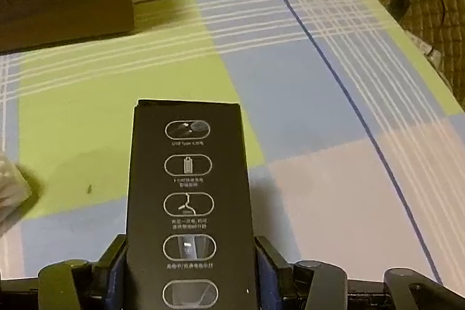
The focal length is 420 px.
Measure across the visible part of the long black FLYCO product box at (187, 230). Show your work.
Actual size ≈ 3.7 cm
Edges: (127, 230), (252, 230)
Size in pixels = 252 − 127 = 125 px
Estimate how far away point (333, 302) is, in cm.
7.6
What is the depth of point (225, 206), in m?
0.128
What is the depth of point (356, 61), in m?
0.295
